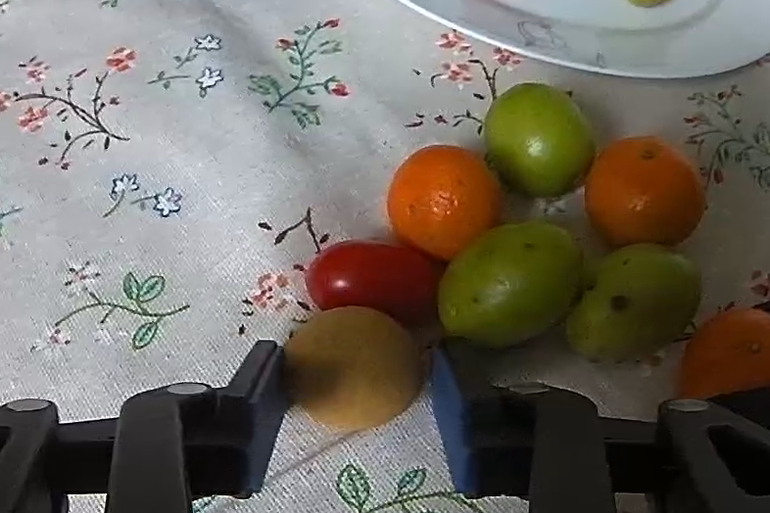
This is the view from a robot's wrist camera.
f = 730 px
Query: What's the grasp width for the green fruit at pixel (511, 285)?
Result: 3.6 centimeters
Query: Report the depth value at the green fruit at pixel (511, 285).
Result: 16.0 centimeters
